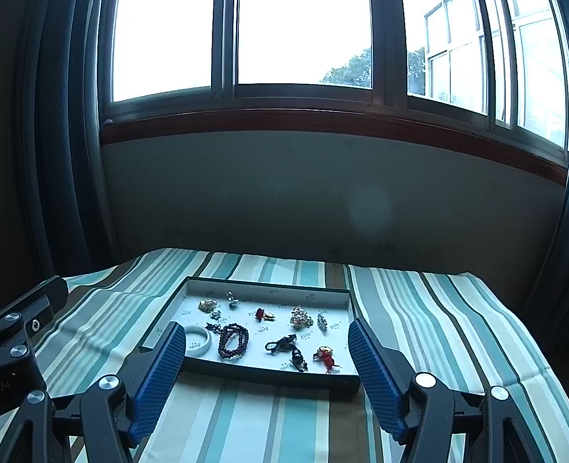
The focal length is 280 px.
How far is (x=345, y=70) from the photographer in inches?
34.74

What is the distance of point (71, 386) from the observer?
277 mm

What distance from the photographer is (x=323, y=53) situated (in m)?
0.865

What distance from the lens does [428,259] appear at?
0.936 meters

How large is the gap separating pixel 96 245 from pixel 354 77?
1159 mm

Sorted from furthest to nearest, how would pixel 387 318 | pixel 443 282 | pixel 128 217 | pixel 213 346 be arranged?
pixel 128 217, pixel 443 282, pixel 387 318, pixel 213 346

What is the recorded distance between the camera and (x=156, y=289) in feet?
1.866

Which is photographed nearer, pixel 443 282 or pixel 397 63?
pixel 443 282

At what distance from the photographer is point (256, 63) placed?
0.893 metres

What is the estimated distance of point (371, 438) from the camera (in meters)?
0.260

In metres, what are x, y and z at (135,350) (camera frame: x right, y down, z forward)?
(-0.243, 0.191, 0.377)

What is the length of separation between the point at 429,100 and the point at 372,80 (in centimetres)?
23.1

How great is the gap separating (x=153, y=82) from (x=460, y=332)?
49.03 inches

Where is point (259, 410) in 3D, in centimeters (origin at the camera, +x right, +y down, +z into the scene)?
(-2.9, 22.8, 30.3)

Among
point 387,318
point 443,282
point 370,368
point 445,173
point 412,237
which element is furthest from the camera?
point 412,237

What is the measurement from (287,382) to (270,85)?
0.923m

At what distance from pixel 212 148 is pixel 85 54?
636 millimetres

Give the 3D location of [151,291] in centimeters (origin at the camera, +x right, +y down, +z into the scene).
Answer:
(-29.7, 13.0, 56.4)

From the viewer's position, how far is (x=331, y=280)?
642mm

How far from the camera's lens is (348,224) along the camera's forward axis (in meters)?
0.921

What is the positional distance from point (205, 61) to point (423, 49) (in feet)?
2.731

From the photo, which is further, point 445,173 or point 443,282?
point 445,173

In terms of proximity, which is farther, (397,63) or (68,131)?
(397,63)
